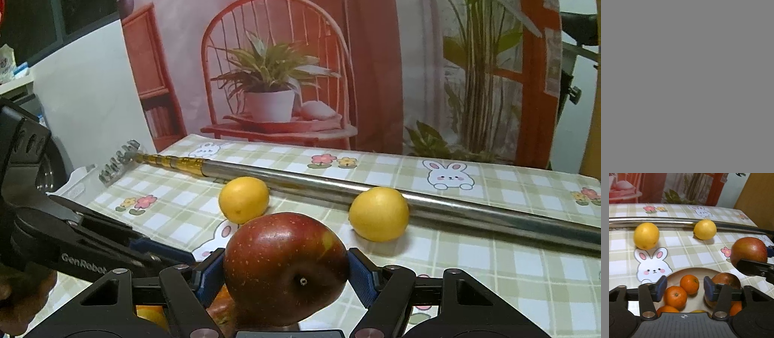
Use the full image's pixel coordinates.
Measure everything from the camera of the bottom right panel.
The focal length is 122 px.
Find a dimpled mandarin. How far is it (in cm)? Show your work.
Pixel: (689, 284)
Edge pixels: (683, 276), (697, 292)
Span in pixels = sqrt((697 - 683)^2 + (292 - 276)^2) = 21 px
True span: about 3.4 cm
Distance = focal length * true span / span in pixels = 122 * 3.4 / 21 = 19.8 cm
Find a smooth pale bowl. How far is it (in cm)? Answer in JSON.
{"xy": [673, 276], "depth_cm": 19.5}
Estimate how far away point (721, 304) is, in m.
0.069
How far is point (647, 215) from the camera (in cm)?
33.7
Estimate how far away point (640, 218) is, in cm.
27.3
